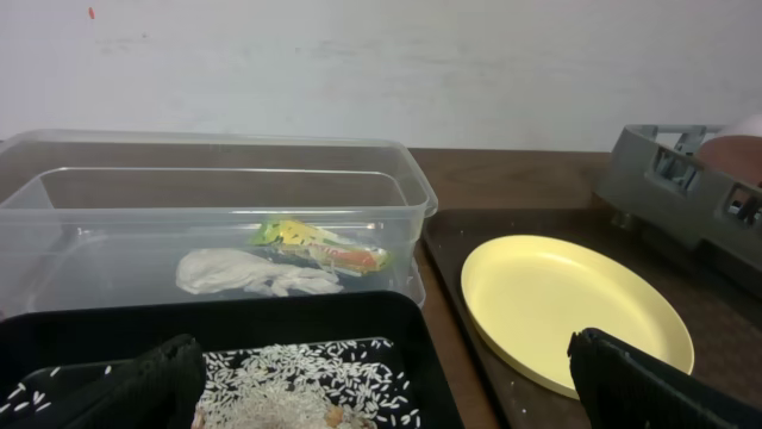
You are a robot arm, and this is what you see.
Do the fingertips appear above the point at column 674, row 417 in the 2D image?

yes

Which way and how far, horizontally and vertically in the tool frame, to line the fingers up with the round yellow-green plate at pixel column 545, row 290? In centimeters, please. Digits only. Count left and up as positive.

-15.2, -15.0

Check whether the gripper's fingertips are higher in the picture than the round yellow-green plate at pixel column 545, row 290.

no

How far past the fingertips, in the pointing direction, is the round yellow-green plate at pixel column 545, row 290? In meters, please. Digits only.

0.223

